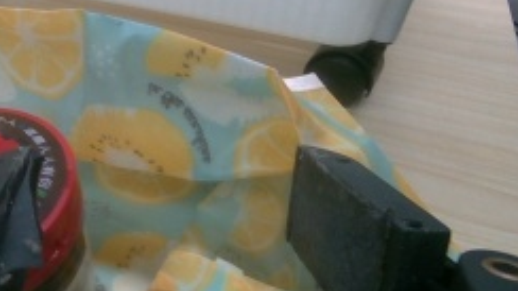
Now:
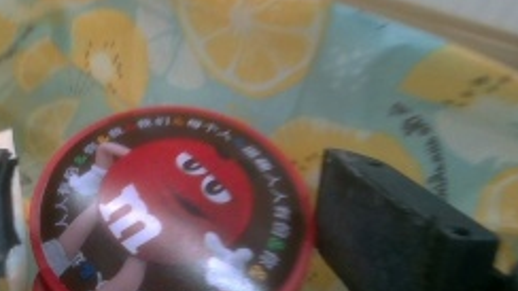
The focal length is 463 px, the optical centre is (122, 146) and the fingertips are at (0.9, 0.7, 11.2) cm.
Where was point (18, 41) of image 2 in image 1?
out of view
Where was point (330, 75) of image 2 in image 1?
[94, 67]
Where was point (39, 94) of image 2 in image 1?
out of view
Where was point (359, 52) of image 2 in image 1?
[109, 45]
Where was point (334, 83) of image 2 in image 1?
[98, 73]
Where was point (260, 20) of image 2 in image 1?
[39, 32]
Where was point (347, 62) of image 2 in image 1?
[103, 55]
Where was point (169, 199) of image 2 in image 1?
out of view
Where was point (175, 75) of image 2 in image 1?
out of view
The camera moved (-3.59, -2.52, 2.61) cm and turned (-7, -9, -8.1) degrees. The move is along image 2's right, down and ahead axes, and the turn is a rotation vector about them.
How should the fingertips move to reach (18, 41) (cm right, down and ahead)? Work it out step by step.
Same point in image 1: out of view, so can't triangulate
Estimated depth ≈ 17.4 cm
Right of the camera = (x − centre x) × depth / focal length = (18 − 122) × 17.4 / 463 = -3.9 cm
Down from the camera = (y − centre y) × depth / focal length = (41 − 146) × 17.4 / 463 = -3.9 cm
Offset = (right, down, depth) − fingertips = (-3.9, -3.9, 17.4) − (0.9, 0.7, 11.2) = (-4.8, -4.6, 6.2) cm
If I closed now, would that point be between the fingertips? no
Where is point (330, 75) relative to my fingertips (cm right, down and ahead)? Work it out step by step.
Same point in image 1: (94, 67)
Lens distortion: small
Corrected for the turn = (94, 67) rotated by (7, 9, 8.1) degrees = (183, 9)
Shift in x = 183 − 330 = -147 px
Pixels from centre = 183 − 122 = 61 px
Depth = (focal length × move right − pixels from centre × move ahead) / shift = (463 × (-3.59) − 61 × 2.61) / (-147) = (-1662.17 − 159.21) / (-147) = -1821.38 / (-147) = 12.4 cm
Right of the camera = (x − centre x) × depth / focal length = (330 − 122) × 12.4 / 463 = 5.6 cm
Down from the camera = (y − centre y) × depth / focal length = (75 − 146) × 12.4 / 463 = -1.9 cm
Offset = (right, down, depth) − fingertips = (5.6, -1.9, 12.4) − (0.9, 0.7, 11.2) = (4.7, -2.6, 1.2) cm
If I closed now, would that point be between the fingertips? no
